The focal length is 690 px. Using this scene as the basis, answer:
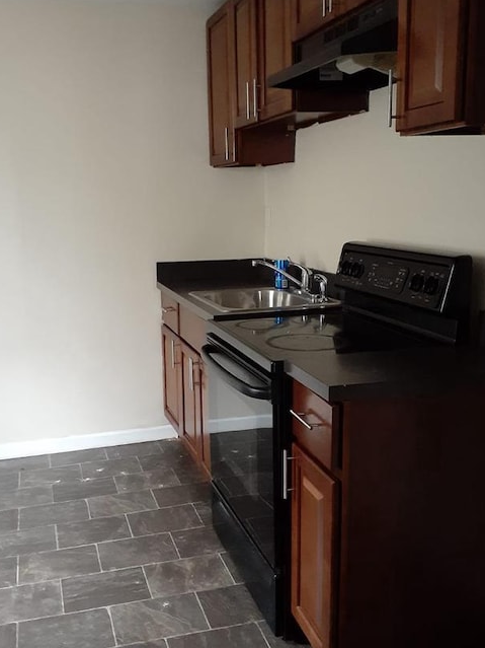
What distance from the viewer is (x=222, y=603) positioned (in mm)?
2287

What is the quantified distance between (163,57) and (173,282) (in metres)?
1.15

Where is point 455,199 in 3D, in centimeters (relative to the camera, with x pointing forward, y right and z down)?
(214, 65, -38)

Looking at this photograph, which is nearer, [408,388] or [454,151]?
[408,388]

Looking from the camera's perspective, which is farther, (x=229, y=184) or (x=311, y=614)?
(x=229, y=184)

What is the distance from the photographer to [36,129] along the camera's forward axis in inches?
136

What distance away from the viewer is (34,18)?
3.38m

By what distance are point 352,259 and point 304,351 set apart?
0.71m

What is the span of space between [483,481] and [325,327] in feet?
2.67

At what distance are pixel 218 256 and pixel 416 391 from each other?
90.8 inches

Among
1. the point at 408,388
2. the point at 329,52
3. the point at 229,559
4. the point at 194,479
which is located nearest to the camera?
the point at 408,388

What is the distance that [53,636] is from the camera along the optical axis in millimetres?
2126

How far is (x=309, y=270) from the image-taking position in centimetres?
316

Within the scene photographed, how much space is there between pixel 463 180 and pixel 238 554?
4.76 feet

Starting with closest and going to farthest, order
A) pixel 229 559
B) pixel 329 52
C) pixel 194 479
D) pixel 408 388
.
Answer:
pixel 408 388 → pixel 329 52 → pixel 229 559 → pixel 194 479

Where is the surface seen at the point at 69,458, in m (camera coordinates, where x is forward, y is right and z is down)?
(3.63, -0.92, 0.72)

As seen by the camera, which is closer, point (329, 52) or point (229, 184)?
point (329, 52)

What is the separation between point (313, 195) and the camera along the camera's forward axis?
3228 mm

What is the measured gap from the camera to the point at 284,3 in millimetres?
2625

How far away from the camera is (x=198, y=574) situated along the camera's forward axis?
2.47m

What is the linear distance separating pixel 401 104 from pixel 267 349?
0.76 meters

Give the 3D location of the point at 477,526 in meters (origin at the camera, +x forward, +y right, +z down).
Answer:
(1.81, 0.62, 0.53)

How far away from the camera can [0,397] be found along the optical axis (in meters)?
3.59
